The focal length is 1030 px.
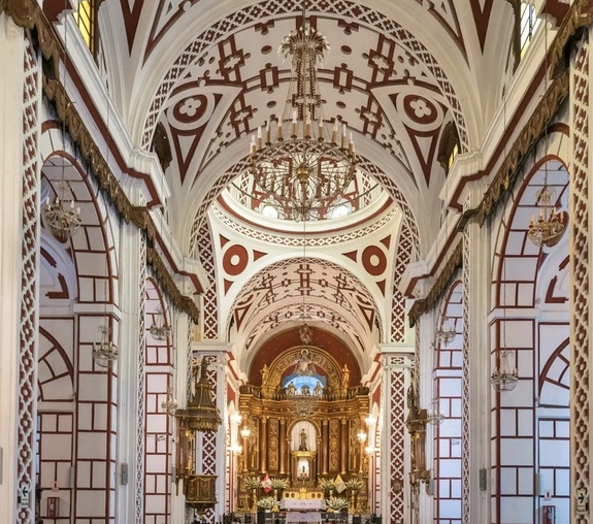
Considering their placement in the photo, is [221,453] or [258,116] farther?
[221,453]

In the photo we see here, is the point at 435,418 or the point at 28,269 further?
the point at 435,418

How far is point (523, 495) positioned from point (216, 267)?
17.1 m

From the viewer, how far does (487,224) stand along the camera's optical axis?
16.2 meters

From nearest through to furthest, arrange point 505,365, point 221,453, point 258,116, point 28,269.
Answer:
point 28,269, point 505,365, point 258,116, point 221,453

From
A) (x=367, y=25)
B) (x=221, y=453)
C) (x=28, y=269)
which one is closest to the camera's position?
(x=28, y=269)

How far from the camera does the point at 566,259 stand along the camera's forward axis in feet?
56.2

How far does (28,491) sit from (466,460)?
28.7 ft

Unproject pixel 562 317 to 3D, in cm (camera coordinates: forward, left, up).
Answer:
(1700, -440, -91)

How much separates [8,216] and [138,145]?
7.21m

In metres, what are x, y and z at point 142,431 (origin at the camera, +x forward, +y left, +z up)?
(17.56, 2.62, -2.89)

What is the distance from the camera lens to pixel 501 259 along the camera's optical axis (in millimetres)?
15355

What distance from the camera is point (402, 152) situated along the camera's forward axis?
22129mm

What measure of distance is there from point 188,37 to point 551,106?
6988mm

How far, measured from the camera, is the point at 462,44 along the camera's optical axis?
1620 cm

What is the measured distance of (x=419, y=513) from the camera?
77.3 ft

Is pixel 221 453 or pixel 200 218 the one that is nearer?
pixel 200 218

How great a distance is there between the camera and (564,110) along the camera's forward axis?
11568 mm

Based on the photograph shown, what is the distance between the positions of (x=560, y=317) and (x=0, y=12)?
426 inches

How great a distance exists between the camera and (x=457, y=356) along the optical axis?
2217 centimetres

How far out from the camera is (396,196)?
23495mm

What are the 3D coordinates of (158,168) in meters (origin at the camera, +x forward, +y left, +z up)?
(17.43, 2.33, 1.58)

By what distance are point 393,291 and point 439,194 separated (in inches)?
423
